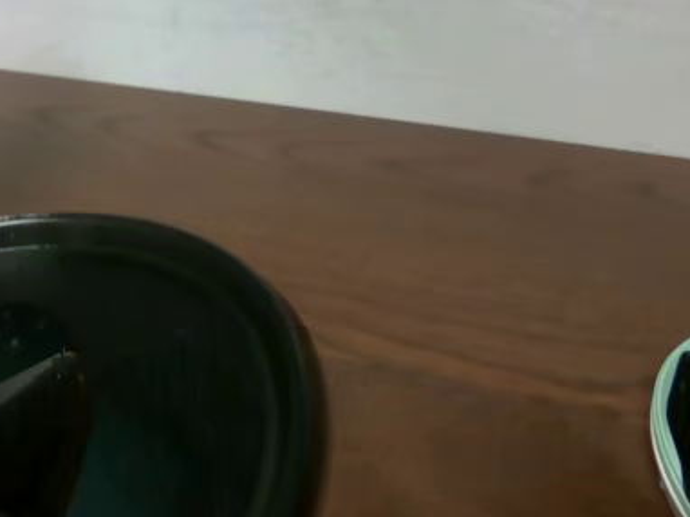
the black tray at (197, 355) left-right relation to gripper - Left
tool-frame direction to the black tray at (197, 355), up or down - Down
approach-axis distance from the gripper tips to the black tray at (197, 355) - 7.3 inches
